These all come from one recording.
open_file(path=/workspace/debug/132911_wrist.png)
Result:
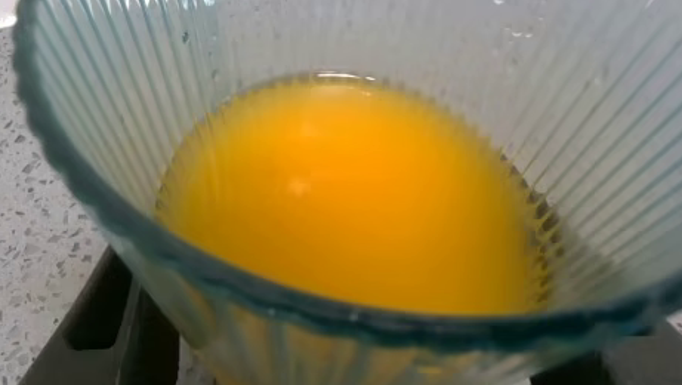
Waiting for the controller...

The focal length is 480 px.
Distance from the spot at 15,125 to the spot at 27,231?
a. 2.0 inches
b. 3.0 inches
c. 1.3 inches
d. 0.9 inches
a
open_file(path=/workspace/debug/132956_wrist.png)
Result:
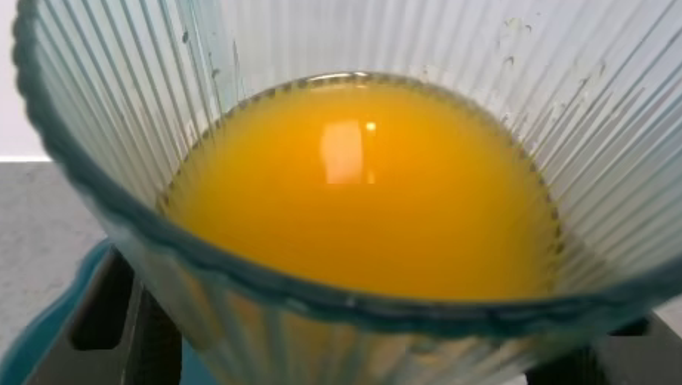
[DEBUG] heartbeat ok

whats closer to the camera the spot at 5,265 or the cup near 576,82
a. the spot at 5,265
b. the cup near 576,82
b
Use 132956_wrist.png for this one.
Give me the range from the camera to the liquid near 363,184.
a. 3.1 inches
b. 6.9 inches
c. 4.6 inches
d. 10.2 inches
c
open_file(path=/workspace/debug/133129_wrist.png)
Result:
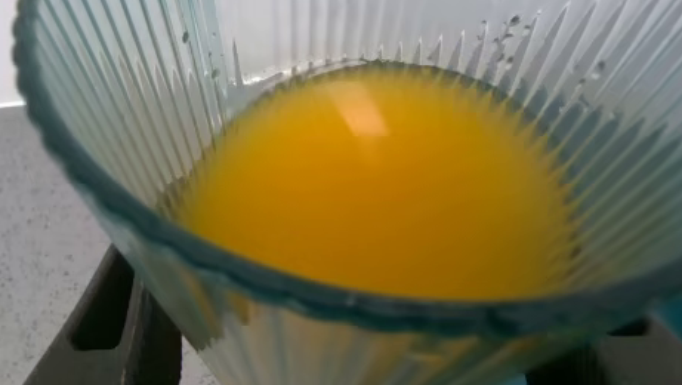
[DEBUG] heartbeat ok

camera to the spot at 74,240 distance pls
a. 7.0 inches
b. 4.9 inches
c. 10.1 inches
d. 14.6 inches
d
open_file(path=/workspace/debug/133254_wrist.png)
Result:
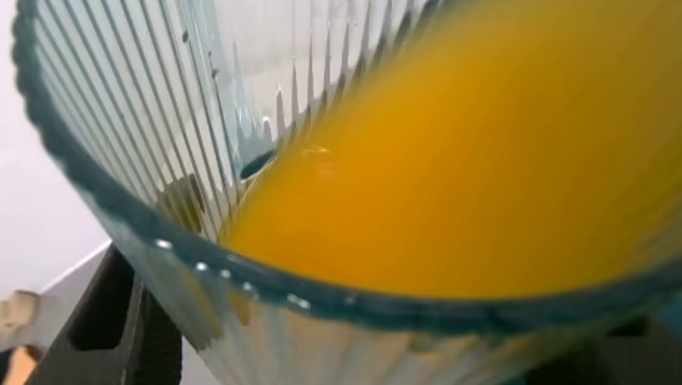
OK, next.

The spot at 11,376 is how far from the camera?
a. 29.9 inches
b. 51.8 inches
a
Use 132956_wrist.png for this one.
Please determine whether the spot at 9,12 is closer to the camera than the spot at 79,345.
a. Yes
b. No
b
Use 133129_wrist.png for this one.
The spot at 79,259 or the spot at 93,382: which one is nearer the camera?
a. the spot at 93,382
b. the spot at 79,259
a
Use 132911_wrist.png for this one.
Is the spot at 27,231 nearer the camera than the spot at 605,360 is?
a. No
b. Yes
a
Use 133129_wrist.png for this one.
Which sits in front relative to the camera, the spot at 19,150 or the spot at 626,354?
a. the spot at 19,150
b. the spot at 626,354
b
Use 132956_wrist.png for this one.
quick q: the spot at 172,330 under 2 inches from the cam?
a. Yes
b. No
b
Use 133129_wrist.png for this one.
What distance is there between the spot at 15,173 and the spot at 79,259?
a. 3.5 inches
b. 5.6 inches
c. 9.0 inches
b
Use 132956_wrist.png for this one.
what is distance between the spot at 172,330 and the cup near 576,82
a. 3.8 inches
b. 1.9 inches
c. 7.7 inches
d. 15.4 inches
a
